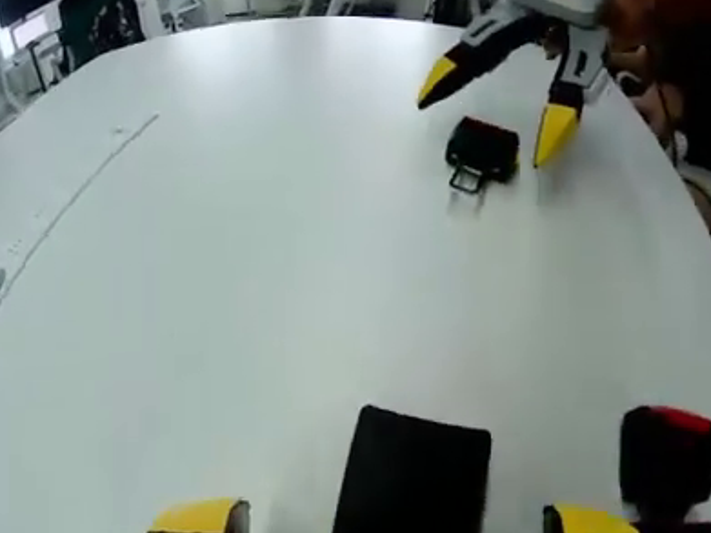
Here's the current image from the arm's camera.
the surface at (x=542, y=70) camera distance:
49.1 cm.
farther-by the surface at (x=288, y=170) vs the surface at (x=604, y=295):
7.5 cm.
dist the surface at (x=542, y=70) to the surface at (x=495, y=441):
56.2 cm.
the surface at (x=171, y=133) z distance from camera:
33.6 cm.
